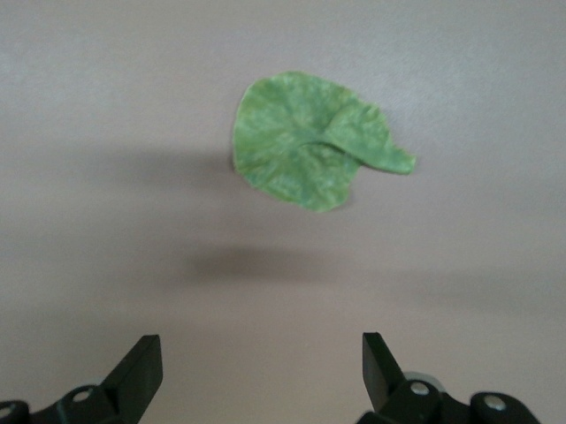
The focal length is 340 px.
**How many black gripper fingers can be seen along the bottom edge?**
There are two black gripper fingers.

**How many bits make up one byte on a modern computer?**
Eight bits

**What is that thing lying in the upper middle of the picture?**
It is a green leaf that looks like lettuce.

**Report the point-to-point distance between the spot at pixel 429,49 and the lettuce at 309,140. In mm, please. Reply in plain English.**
The actual distance between the spot at pixel 429,49 and the lettuce at 309,140 is close to 114 millimetres.

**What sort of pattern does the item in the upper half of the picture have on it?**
Mottled, with pale veins

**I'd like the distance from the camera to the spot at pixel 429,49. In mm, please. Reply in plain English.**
The spot at pixel 429,49 has a depth from the camera of 259 millimetres.

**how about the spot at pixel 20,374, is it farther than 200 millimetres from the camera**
yes

